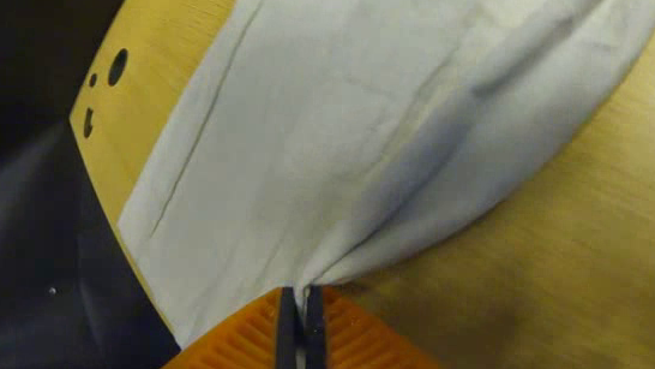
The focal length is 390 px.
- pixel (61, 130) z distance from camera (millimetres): 543
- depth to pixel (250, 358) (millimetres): 105
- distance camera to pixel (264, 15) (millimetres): 241
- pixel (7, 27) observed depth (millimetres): 344
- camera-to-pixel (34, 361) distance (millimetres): 366
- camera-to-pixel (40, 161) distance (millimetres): 506
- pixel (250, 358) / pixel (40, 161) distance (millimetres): 608
